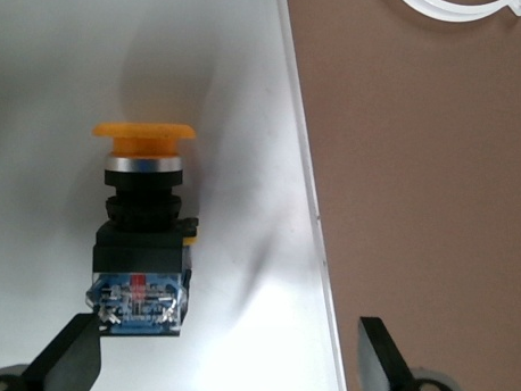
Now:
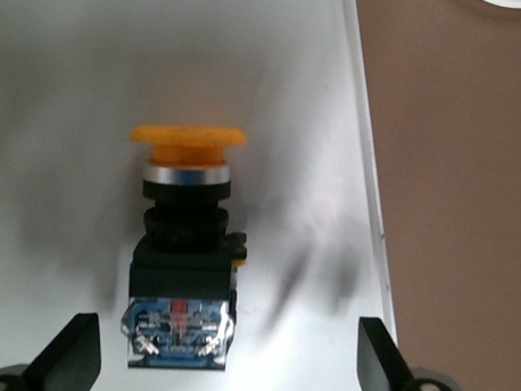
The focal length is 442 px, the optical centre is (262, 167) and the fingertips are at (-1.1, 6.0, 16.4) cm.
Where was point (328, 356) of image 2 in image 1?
[274, 327]
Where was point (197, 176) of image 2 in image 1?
[151, 165]
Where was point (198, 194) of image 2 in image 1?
[153, 181]
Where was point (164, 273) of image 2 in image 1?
[123, 250]
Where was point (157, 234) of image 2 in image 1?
[117, 217]
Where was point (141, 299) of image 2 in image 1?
[103, 274]
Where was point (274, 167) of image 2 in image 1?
[223, 160]
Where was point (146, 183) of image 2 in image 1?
[107, 172]
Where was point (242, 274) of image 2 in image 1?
[196, 254]
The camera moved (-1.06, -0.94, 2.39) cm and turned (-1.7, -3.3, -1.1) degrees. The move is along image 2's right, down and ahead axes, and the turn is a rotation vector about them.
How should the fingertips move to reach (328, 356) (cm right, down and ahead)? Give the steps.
Same point in image 1: (274, 327)
Lens distortion: small
Corrected for the turn = (274, 327) rotated by (1.7, 3.3, 1.1) degrees = (296, 313)
Shift in y = 313 - 356 = -43 px
Pixels from centre = 313 - 167 = 146 px
Depth = (focal length × move down - pixels from centre × move ahead) / shift = (442 × (-0.94) - 146 × 2.39) / (-43) = (-415.48 - 348.94) / (-43) = -764.42 / (-43) = 17.8 cm
Right of the camera = (x - centre x) × depth / focal length = (328 - 262) × 17.8 / 442 = 2.7 cm
Down from the camera = (y - centre y) × depth / focal length = (356 - 167) × 17.8 / 442 = 7.6 cm
Offset = (right, down, depth) - fingertips = (2.7, 7.6, 17.8) - (-1.1, 6.0, 16.4) = (3.8, 1.6, 1.4) cm
Would closing now pinch that exact spot? no
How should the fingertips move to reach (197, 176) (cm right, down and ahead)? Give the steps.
Same point in image 1: (151, 165)
Lens distortion: small
Corrected for the turn = (151, 165) rotated by (1.7, 3.3, 1.1) degrees = (178, 150)
Shift in y = 150 - 176 = -26 px
Pixels from centre = 150 - 167 = -17 px
Depth = (focal length × move down - pixels from centre × move ahead) / shift = (442 × (-0.94) - (-17) × 2.39) / (-26) = (-415.48 - (-40.63)) / (-26) = -374.85 / (-26) = 14.4 cm
Right of the camera = (x - centre x) × depth / focal length = (197 - 262) × 14.4 / 442 = -2.1 cm
Down from the camera = (y - centre y) × depth / focal length = (176 - 167) × 14.4 / 442 = 0.3 cm
Offset = (right, down, depth) - fingertips = (-2.1, 0.3, 14.4) - (-1.1, 6.0, 16.4) = (-1.0, -5.7, -2.0) cm
Would closing now pinch that exact spot? no
